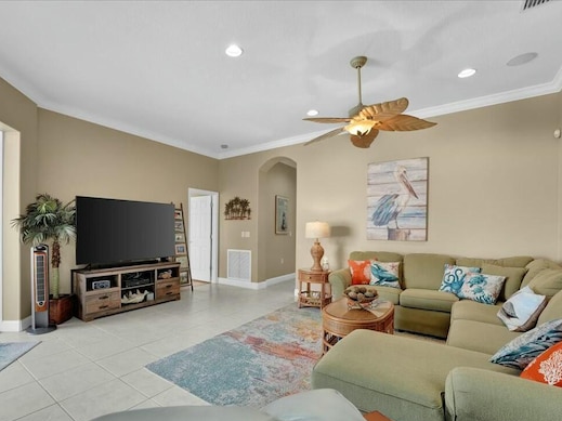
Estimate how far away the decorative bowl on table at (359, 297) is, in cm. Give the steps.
Endpoints: (344, 295), (378, 295)
Real size ~ 31.0 cm
Apparent size = 378 - 344 = 34 px
Focal length ~ 290 px
Distance from the camera = focal length * real size / apparent size = 290 * 31.0 / 34 = 264.4 cm
